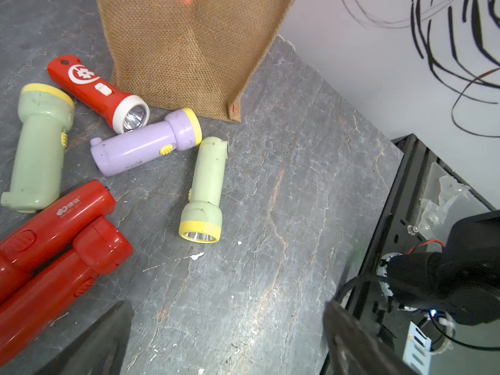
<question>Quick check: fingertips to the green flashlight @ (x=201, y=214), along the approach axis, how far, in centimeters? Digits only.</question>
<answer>12.1</answer>
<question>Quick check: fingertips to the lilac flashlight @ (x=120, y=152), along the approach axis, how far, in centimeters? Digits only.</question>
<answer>15.6</answer>
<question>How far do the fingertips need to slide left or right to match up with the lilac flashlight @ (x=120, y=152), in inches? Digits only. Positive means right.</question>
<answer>-4.5</answer>
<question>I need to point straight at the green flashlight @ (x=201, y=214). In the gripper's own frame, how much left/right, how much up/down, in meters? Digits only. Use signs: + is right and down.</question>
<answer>(-0.027, 0.031)</answer>
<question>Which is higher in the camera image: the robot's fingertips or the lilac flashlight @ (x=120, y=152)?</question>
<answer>the lilac flashlight @ (x=120, y=152)</answer>
